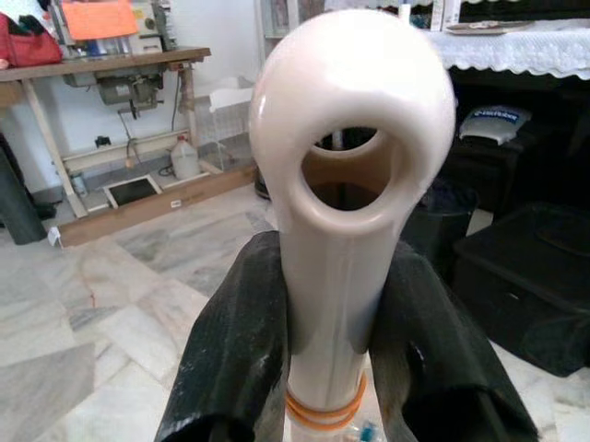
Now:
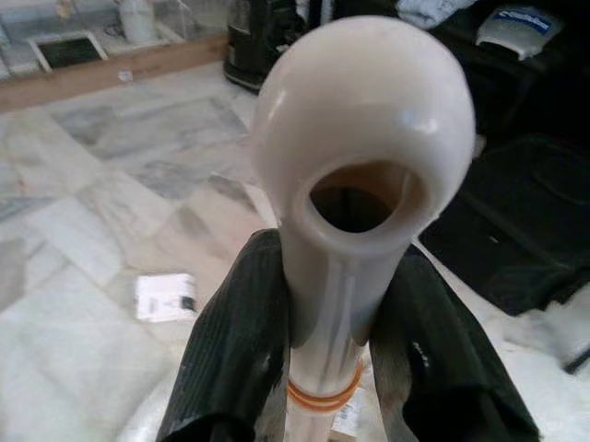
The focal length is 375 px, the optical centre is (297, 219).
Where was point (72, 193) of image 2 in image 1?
[133, 302]
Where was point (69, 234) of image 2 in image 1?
[131, 335]
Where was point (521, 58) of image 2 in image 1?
[499, 143]
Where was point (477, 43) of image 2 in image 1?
[461, 137]
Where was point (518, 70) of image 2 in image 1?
[502, 153]
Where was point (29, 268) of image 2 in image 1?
[98, 367]
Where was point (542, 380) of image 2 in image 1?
out of view
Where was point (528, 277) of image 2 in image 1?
[558, 330]
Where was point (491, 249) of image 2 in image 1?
[515, 307]
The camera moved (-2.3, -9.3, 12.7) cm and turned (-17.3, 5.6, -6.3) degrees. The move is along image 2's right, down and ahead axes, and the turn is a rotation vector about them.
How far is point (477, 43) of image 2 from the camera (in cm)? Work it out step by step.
In image 1: (461, 137)
Lens distortion: small
Corrected for the turn = (461, 137) rotated by (17.3, -5.6, 6.3) degrees = (449, 31)
Parallax in x = 449 - 477 = -28 px
Pixels from centre = 449 - 297 = 152 px
Depth = (focal length * move right - pixels from centre * move ahead) / parallax = (375 * (-2.3) - 152 * 12.7) / (-28) = (-862.5 - 1930.4) / (-28) = -2792.9 / (-28) = 99.7 cm
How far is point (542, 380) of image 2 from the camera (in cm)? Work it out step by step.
In image 1: out of view, so can't triangulate
Depth by eye: about 85.9 cm
